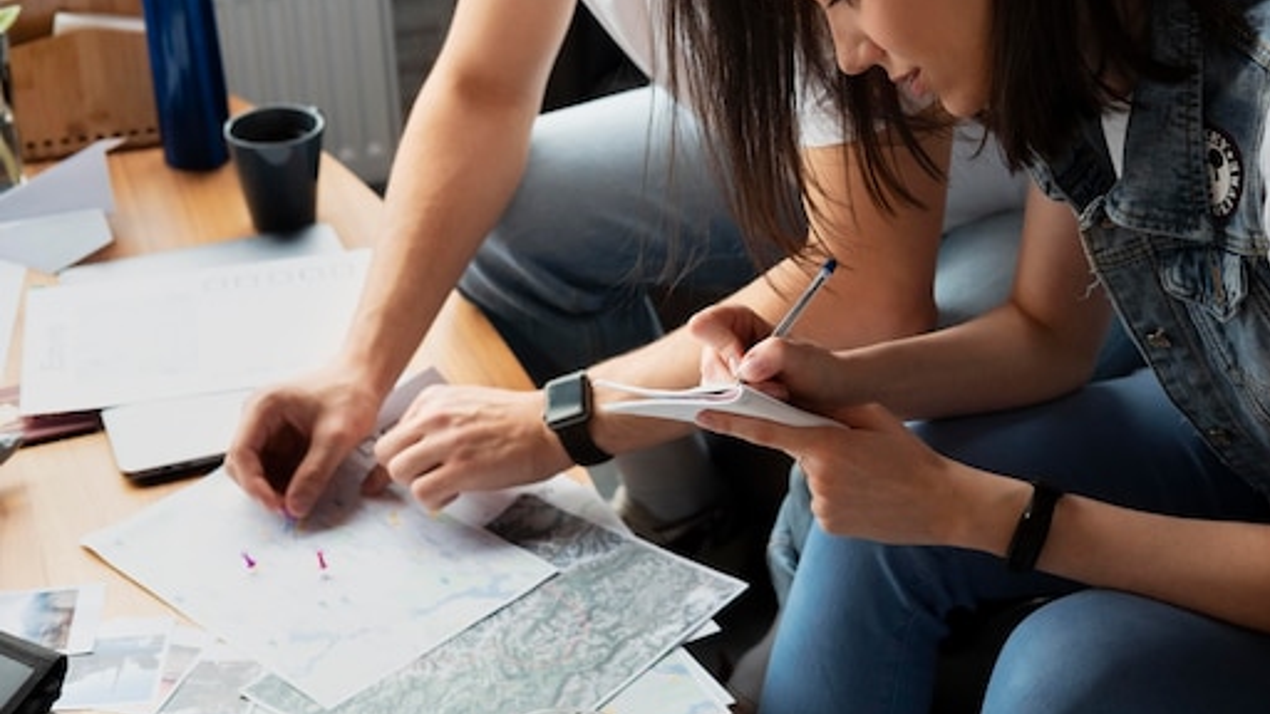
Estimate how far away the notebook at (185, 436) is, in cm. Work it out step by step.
Edges: (102, 424), (251, 397)
Physical span ≈ 11.2 cm
Apparent span = sqrt((251 - 102)^2 + (424 - 397)^2) = 151 px
Focal length ≈ 1970 px
Distance = focal length * physical span / apparent span = 1970 * 11.2 / 151 = 146.1 cm
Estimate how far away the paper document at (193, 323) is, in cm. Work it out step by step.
Edges: (21, 351), (351, 314)
Physical span ≈ 26.9 cm
Apparent span = sqrt((351 - 21)^2 + (351 - 314)^2) = 332 px
Distance = focal length * physical span / apparent span = 1970 * 26.9 / 332 = 159.6 cm
